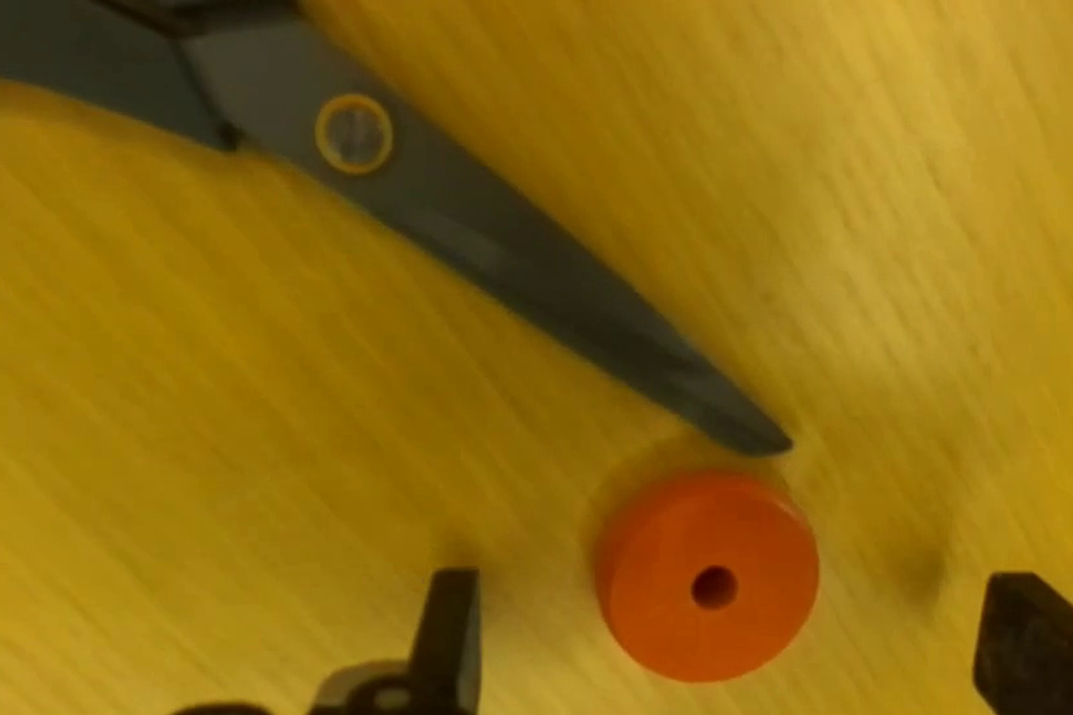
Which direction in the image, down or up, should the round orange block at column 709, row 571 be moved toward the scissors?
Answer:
up
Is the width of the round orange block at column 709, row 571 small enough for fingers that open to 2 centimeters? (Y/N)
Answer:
N
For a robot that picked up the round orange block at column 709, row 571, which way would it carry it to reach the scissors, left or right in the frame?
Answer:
left
